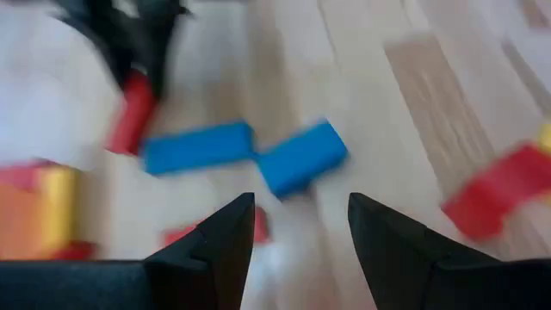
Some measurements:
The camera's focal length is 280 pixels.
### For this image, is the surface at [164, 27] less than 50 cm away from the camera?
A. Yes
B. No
A.

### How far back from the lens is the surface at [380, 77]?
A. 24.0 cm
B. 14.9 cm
A.

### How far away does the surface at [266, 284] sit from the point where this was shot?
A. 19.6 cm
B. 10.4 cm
A.

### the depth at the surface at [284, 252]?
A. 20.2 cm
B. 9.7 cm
A.

